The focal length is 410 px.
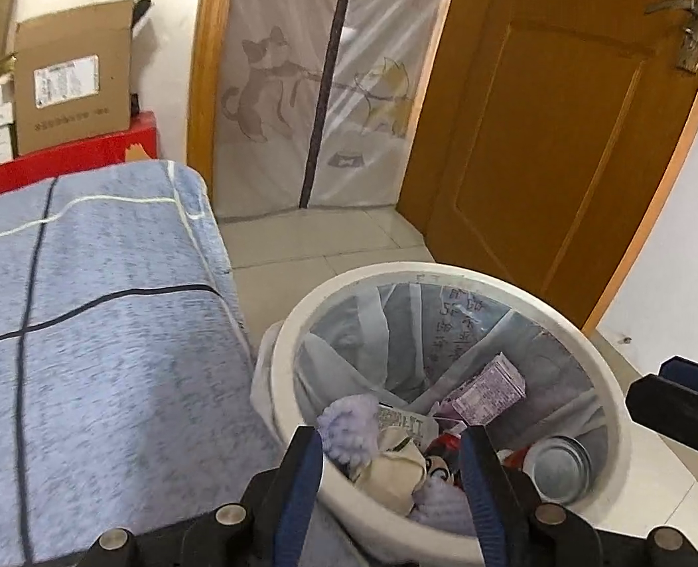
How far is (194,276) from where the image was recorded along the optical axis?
28.6 cm

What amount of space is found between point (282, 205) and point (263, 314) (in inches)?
22.06

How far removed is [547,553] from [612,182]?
745 millimetres

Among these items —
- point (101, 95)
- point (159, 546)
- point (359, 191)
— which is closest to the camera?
point (159, 546)

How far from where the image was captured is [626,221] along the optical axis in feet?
1.920

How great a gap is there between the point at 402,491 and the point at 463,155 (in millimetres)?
1148

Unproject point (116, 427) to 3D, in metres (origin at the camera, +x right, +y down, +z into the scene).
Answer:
(-0.120, 0.068, 0.174)

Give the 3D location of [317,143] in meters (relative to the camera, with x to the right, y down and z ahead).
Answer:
(-0.117, -0.489, 1.368)

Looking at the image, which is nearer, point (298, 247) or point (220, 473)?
point (220, 473)

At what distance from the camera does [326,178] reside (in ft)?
4.843

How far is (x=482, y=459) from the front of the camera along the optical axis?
93 millimetres

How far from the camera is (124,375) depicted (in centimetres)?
20.0

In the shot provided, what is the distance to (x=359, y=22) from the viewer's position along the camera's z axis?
3.724ft

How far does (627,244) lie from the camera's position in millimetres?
581

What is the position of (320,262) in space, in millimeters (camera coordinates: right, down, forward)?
(-91, -65, 1282)

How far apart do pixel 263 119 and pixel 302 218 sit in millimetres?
405

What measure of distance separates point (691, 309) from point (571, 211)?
475 mm

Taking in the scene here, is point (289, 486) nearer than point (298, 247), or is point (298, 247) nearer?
point (289, 486)

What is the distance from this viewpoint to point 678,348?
2.678 ft

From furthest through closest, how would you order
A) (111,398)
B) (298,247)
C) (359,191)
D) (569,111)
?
(359,191) → (298,247) → (569,111) → (111,398)

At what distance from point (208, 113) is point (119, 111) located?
0.261 m

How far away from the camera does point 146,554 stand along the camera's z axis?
65 mm
